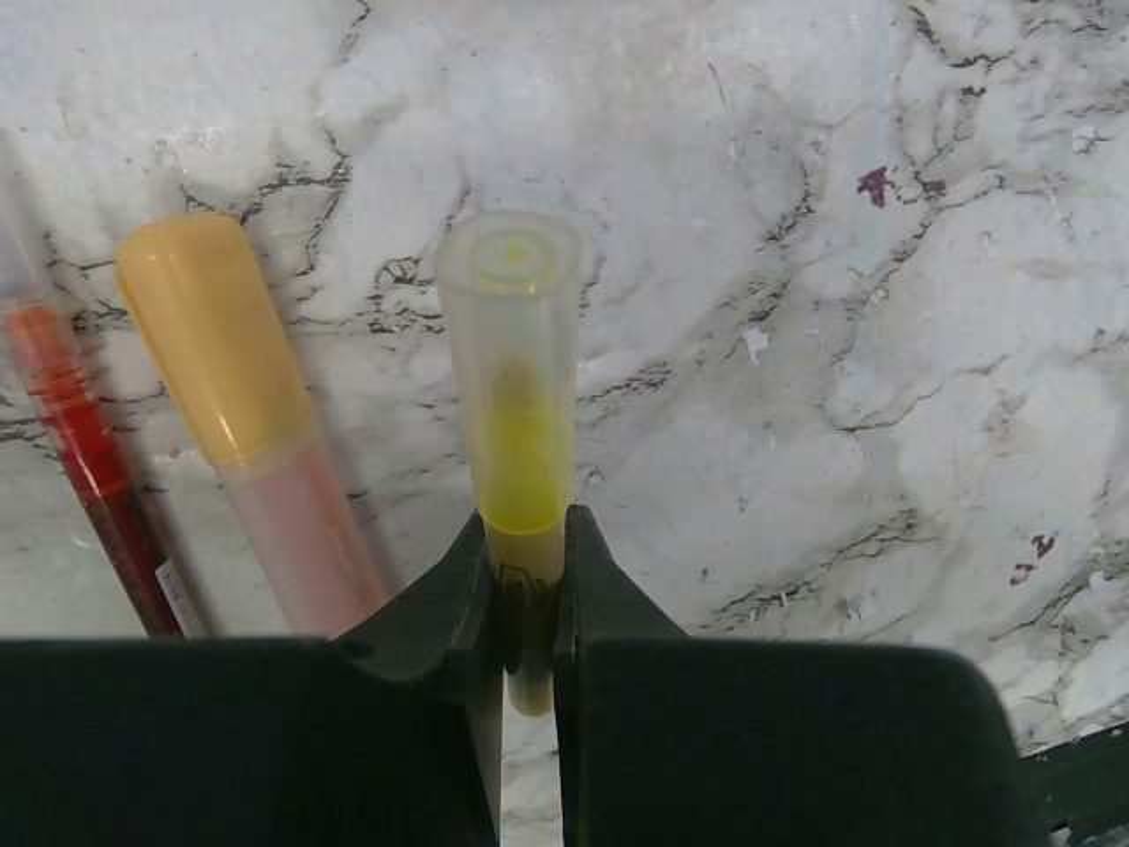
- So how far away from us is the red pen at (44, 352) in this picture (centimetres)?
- 12.0 cm
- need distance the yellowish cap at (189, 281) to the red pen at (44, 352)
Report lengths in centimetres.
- 3.2 cm
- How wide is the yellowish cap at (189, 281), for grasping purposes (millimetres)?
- 22 mm
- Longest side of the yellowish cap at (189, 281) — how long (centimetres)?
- 4.2 cm
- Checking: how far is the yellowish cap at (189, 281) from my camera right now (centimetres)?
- 11.5 cm
